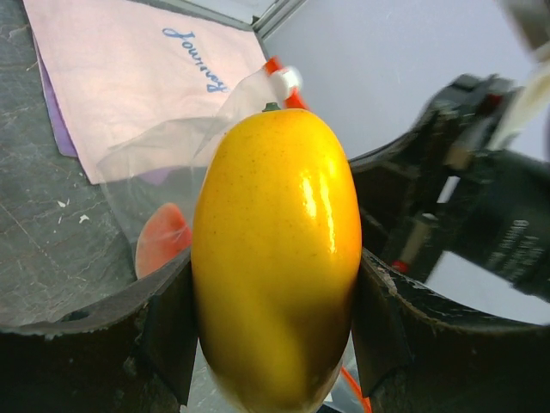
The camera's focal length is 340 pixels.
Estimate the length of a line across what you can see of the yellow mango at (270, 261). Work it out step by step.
True size ≈ 5.2 cm
Endpoints: (192, 261), (358, 261)
Apparent size = 358 - 192 = 166 px
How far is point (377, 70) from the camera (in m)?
0.67
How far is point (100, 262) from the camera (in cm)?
35.2
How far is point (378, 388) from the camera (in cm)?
10.0
